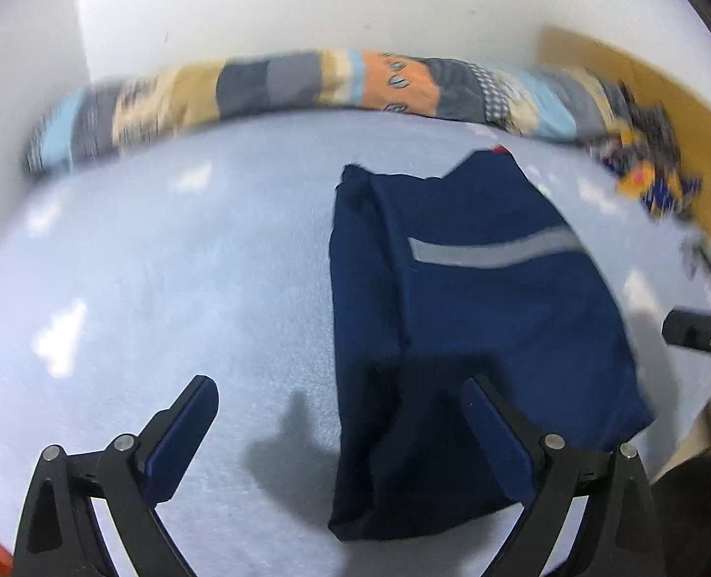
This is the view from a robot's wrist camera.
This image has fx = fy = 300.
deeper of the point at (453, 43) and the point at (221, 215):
the point at (453, 43)
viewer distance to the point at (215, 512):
14.2 centimetres
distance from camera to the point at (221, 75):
46.2 centimetres
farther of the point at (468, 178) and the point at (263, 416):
the point at (468, 178)
